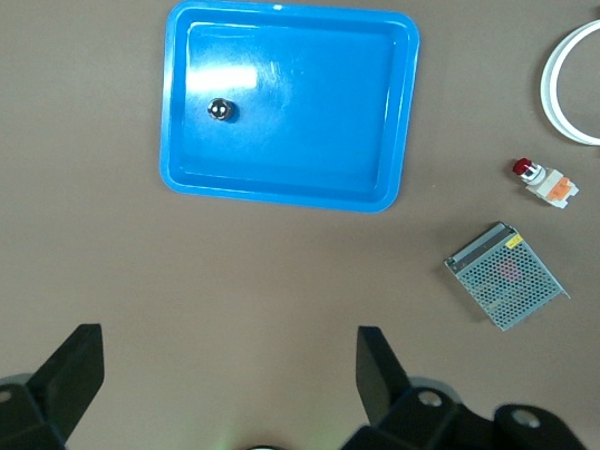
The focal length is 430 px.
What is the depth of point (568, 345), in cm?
63.0
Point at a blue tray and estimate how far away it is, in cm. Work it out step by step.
Pixel: (287, 186)
Opposite edges: (161, 91), (410, 115)
Apparent size = √((410 - 161)² + (115 - 91)²) = 250 px
Actual size ≈ 33.7 cm
Depth = focal length × actual size / apparent size = 430 × 33.7 / 250 = 58.0 cm
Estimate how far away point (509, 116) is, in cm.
58.5
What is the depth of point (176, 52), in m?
0.592
